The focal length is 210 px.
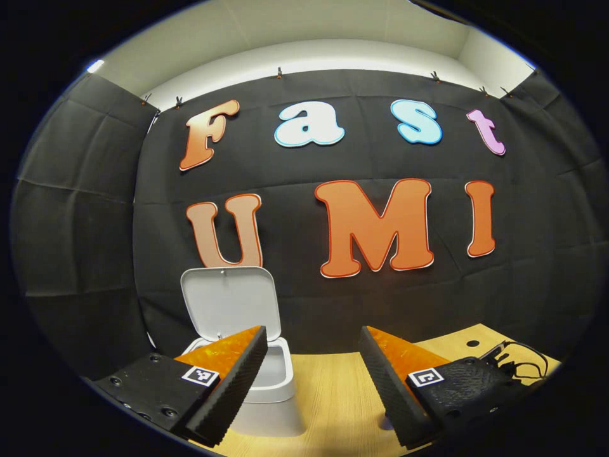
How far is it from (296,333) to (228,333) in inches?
13.45

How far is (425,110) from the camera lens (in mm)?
584

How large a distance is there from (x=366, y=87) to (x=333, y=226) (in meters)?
0.693

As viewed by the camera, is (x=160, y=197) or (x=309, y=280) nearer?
(x=309, y=280)

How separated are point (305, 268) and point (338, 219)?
0.212m

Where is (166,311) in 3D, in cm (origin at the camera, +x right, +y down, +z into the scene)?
(-63.4, 42.4, 69.7)

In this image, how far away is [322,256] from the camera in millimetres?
644

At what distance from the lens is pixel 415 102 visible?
1.938 feet

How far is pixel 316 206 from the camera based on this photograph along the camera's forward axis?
2.112ft

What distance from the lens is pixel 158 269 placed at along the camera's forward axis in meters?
0.713

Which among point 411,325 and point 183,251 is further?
point 183,251

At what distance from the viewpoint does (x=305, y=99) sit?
689 millimetres

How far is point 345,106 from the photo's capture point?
650mm

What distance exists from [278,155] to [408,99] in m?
0.615

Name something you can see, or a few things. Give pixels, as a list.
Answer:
- white plastic desktop bin [264, 381]

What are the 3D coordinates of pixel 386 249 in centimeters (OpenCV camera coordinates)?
(26.1, 7.7, 60.5)

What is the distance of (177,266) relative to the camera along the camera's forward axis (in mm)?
729
